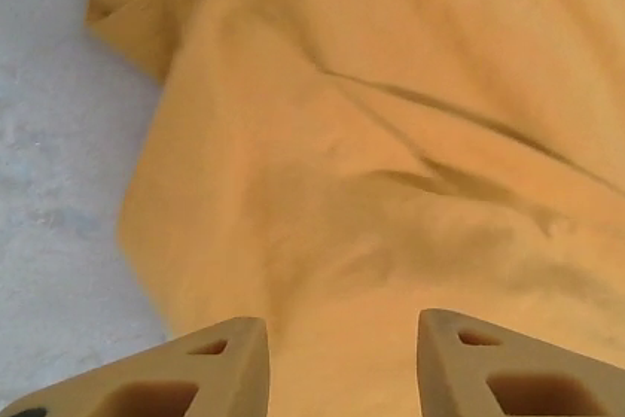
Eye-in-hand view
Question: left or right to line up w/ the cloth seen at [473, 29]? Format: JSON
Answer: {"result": "right"}

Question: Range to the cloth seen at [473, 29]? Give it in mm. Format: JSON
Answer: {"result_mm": 271}

